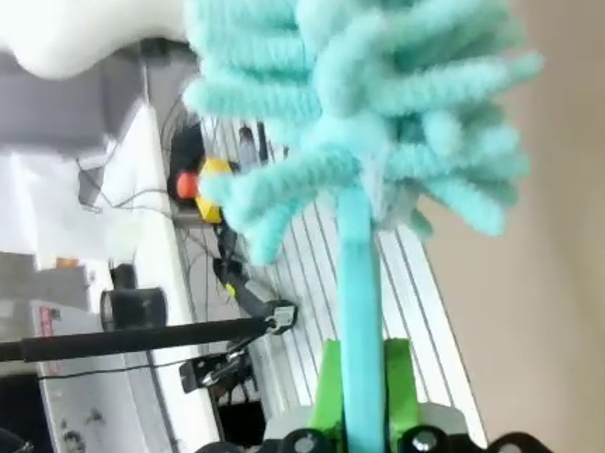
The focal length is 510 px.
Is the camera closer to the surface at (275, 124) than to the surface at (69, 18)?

yes

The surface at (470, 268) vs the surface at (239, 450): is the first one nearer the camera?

no

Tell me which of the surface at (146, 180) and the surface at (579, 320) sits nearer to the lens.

the surface at (579, 320)

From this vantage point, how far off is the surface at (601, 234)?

24.9 cm

